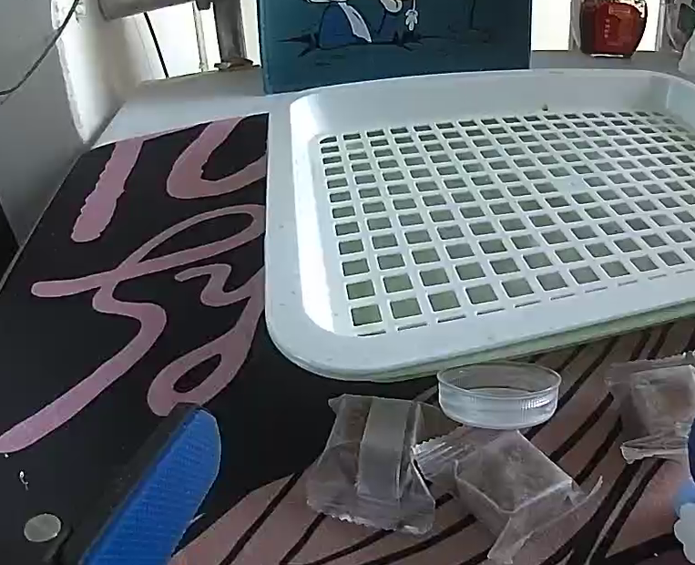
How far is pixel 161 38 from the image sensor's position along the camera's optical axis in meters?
0.684

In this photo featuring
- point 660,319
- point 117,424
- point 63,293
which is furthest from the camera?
point 63,293

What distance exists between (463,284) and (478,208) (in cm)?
6.4

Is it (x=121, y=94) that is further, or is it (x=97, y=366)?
(x=121, y=94)

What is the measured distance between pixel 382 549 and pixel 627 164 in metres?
0.264

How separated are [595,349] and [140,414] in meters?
0.180

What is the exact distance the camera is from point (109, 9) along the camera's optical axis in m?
0.493

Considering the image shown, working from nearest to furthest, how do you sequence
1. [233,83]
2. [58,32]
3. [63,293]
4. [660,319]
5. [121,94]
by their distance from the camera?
[660,319] → [63,293] → [58,32] → [233,83] → [121,94]

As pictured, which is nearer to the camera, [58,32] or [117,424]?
[117,424]

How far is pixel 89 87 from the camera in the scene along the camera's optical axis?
1.544 ft

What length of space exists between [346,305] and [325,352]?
5.5 cm

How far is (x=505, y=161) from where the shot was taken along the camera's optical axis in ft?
1.028

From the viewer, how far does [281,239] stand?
0.224 metres

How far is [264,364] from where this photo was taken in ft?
0.716

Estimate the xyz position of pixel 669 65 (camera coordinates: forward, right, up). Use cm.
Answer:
(50.9, 34.9, 24.0)

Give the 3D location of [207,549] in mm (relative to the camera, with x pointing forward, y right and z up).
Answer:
(158, -47, -83)

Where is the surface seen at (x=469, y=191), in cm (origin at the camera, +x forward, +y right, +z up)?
(28.9, 6.4, 4.8)

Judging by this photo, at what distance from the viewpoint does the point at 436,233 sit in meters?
0.260

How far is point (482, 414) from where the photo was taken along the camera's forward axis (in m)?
0.161

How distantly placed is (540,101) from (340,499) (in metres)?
0.316

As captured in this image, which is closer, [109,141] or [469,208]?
[469,208]

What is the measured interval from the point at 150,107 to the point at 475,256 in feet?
1.237

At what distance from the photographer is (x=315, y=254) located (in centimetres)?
24.5
